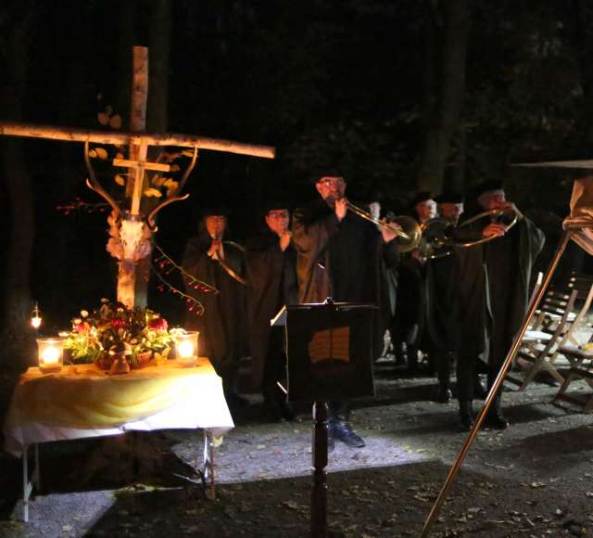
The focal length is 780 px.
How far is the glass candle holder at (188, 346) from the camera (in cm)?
643.8
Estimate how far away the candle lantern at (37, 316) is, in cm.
659.8
